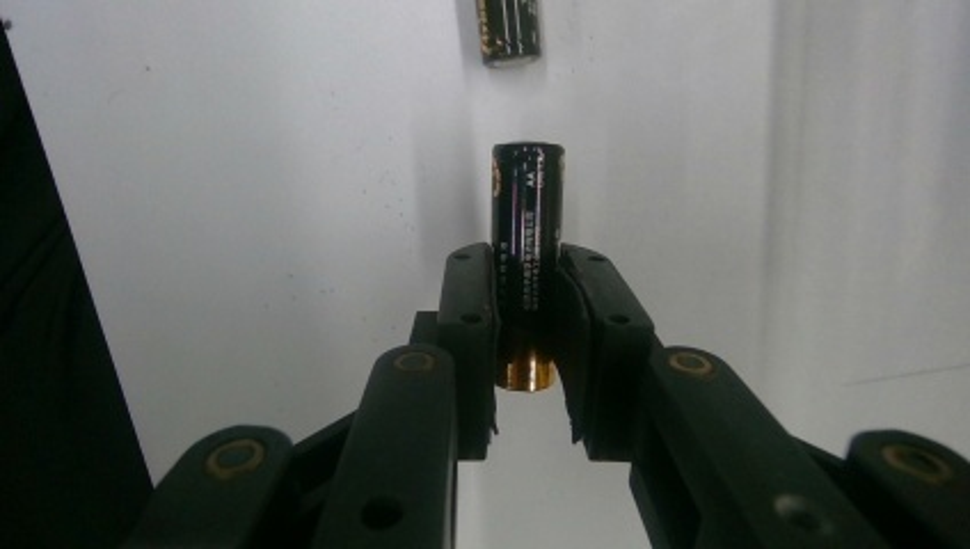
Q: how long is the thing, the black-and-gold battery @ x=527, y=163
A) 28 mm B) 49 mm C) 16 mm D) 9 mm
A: B
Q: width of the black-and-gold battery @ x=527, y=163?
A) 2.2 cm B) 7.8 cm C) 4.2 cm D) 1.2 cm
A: D
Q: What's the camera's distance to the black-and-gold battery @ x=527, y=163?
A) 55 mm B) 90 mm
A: B
